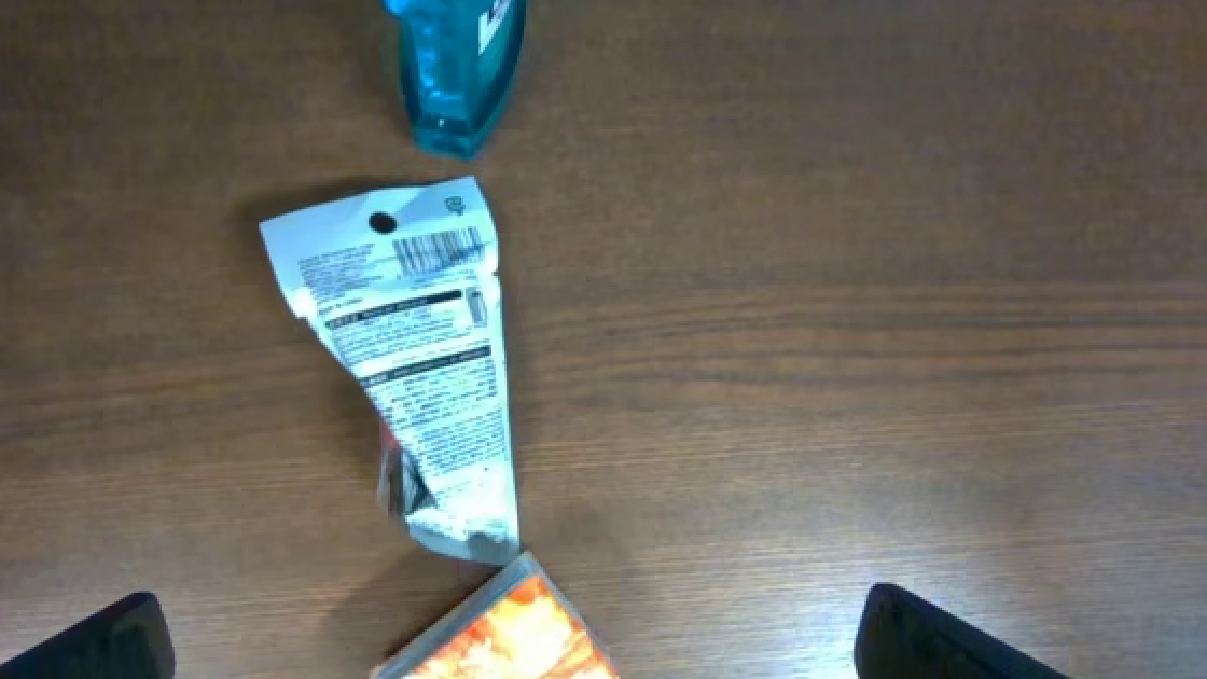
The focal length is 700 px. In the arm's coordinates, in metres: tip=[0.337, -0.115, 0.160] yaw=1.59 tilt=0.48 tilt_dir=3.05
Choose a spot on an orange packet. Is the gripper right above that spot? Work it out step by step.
Orange packet: pixel (505, 669)
Going straight down, the gripper lands at: (489, 487)
Offset right in the picture: about 0.006 m
Offset up in the picture: about -0.059 m
Picture right, in the arm's axes = (cos(yaw), sin(yaw)) = (cos(1.59), sin(1.59)) = (-0.019, 1.000)
Picture up, in the arm's axes = (-sin(yaw), cos(yaw)) = (-1.000, -0.019)
Move = offset right * picture right + offset up * picture up = 0.006 * (-0.019, 1.000) + (-0.059) * (-1.000, -0.019) = (0.059, 0.007) m
Target = tip + move = (0.337, -0.115) + (0.059, 0.007) = (0.396, -0.108) m
Length of the move = sqrt(0.059^2 + 0.007^2) = 0.059 m
Lined up (within 0.02 m)? 0.059 >= 0.02, so no
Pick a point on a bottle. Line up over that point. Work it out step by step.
Bottle: pixel (447, 74)
Going straight down, the gripper lands at: (489, 487)
Offset right in the picture: about -0.015 m
Offset up in the picture: about 0.122 m
Picture right, in the arm's axes = (cos(yaw), sin(yaw)) = (cos(1.59), sin(1.59)) = (-0.019, 1.000)
Picture up, in the arm's axes = (-sin(yaw), cos(yaw)) = (-1.000, -0.019)
Move = offset right * picture right + offset up * picture up = -0.015 * (-0.019, 1.000) + 0.122 * (-1.000, -0.019) = (-0.122, -0.017) m
Target = tip + move = (0.337, -0.115) + (-0.122, -0.017) = (0.215, -0.132) m
Length of the move = sqrt((-0.122)^2 + (-0.017)^2) = 0.123 m
Lined up before the move (within 0.02 m)? 0.123 >= 0.02, so no
